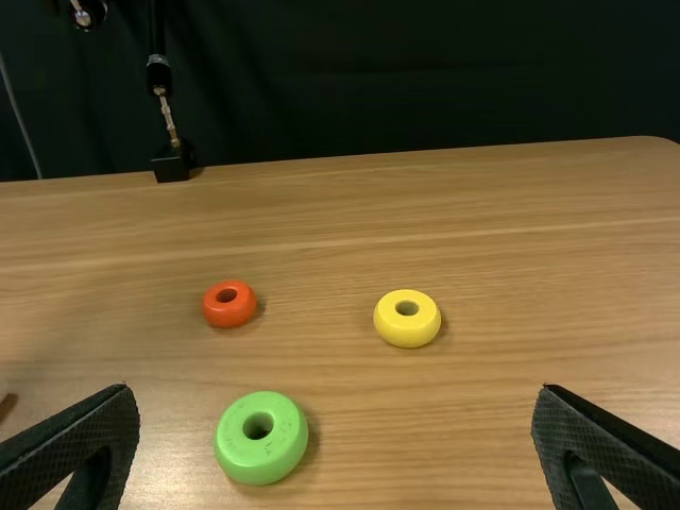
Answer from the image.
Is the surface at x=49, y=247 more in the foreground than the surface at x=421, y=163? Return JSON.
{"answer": true}
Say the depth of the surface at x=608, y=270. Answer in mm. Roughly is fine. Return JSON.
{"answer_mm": 353}
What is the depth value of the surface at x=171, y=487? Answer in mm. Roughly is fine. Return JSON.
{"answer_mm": 228}
